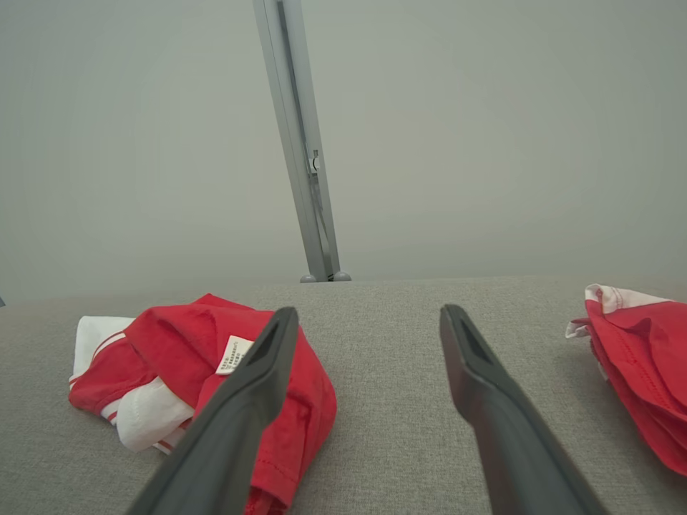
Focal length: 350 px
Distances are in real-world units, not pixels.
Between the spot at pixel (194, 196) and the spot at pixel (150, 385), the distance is 24.6 inches.
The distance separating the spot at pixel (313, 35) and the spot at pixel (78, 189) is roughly 24.5 inches.
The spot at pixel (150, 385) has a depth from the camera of 8.9 inches.
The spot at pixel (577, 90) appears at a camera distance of 22.3 inches.
